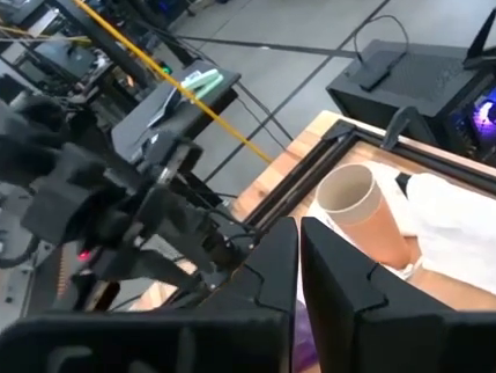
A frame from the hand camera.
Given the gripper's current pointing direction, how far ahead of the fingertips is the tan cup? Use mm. 335 millimetres
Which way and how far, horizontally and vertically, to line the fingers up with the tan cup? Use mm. right 134 millimetres, down 210 millimetres
